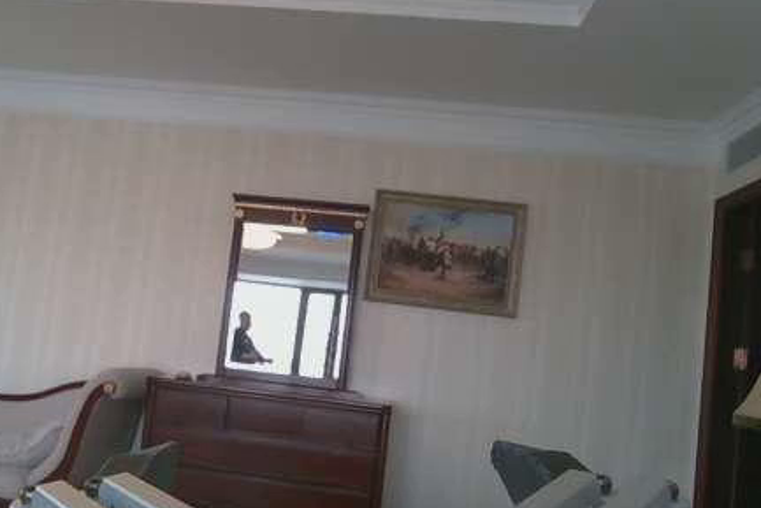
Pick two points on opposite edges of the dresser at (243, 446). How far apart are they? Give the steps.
Physical span ≈ 112.9 cm
Endpoints: (142, 436), (384, 461)
Apparent span = sqrt((384 - 142)^2 + (461 - 436)^2) = 243 px
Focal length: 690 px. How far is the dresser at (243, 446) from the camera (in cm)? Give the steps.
Distance from the camera = focal length * physical span / apparent span = 690 * 112.9 / 243 = 320.6 cm
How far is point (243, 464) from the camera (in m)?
3.205
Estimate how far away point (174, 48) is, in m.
3.381
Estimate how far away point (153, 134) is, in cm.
389.2
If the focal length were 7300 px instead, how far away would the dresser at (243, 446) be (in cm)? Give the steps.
Distance from the camera = focal length * physical span / apparent span = 7300 * 112.9 / 243 = 3391.6 cm
